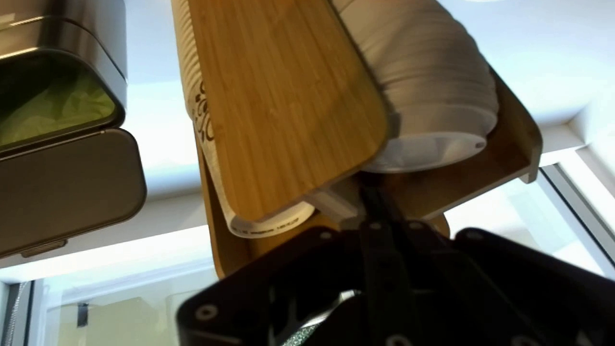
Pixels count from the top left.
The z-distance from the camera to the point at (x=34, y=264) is 31.7 inches.
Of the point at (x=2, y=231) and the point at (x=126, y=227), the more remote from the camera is the point at (x=126, y=227).
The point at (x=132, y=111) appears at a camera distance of 27.0 inches.
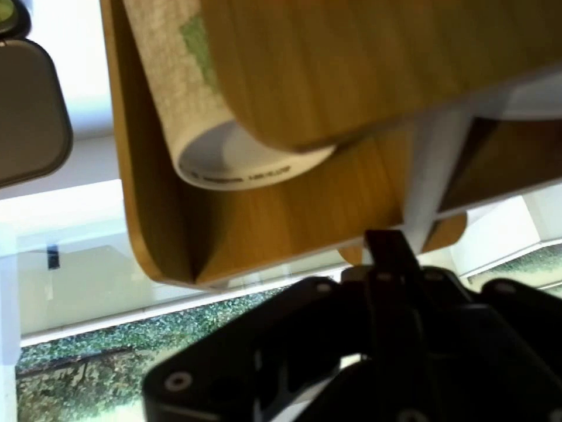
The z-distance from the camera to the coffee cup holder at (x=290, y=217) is 7.8 inches.
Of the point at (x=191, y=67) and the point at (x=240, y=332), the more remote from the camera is the point at (x=191, y=67).
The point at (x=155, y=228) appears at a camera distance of 6.7 inches.
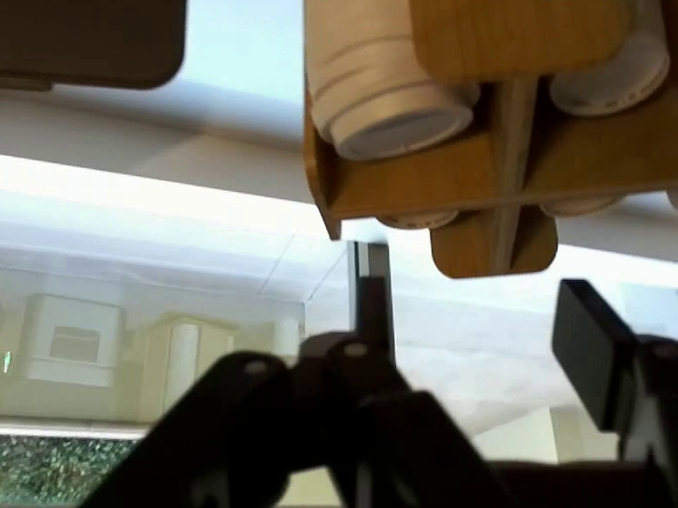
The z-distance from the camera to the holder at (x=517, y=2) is 11.5 inches.
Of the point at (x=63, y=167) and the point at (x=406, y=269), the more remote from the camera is the point at (x=406, y=269).
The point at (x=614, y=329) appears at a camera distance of 5.4 inches.
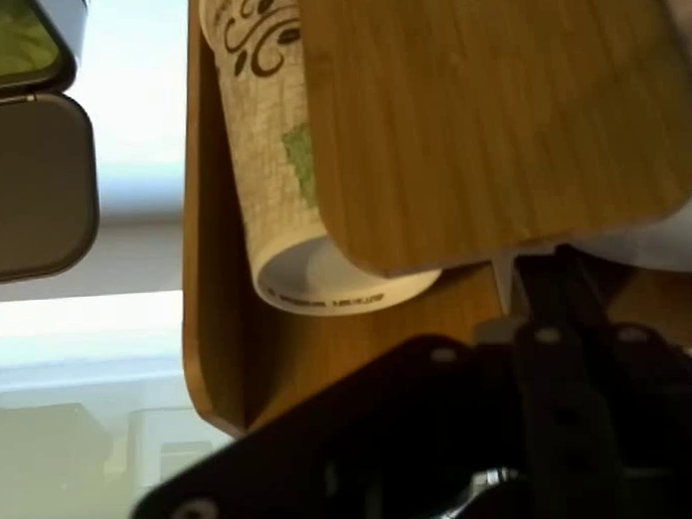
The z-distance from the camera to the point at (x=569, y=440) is 3.6 inches.
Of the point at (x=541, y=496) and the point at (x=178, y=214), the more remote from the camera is the point at (x=178, y=214).
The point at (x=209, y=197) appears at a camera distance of 10.1 inches.
